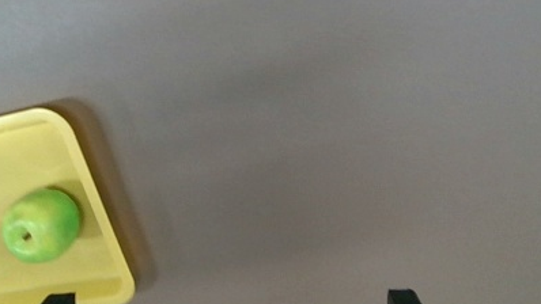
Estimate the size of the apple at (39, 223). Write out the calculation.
True span ≈ 7.7 cm
Edges: (16, 201), (66, 250)
Span in pixels = sqrt((66 - 16)^2 + (250 - 201)^2) = 70 px
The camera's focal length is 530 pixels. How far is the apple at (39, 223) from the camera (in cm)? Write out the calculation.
Depth = focal length * true span / span in pixels = 530 * 7.7 / 70 = 58.3 cm
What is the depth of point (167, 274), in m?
0.66
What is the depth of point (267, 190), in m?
0.59
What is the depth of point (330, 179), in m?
0.57
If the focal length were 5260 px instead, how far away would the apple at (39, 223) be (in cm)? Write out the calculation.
Depth = focal length * true span / span in pixels = 5260 * 7.7 / 70 = 578.6 cm
